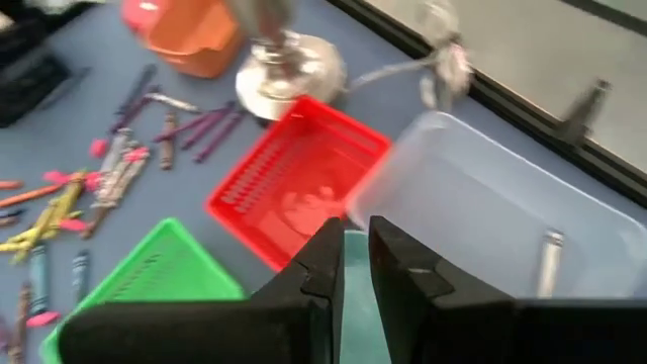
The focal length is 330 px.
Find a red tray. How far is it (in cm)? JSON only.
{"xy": [286, 188], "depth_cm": 35.7}
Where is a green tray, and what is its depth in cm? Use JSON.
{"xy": [169, 271], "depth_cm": 33.9}
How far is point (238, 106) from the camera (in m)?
0.42
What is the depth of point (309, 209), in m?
0.34
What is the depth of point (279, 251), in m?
0.32
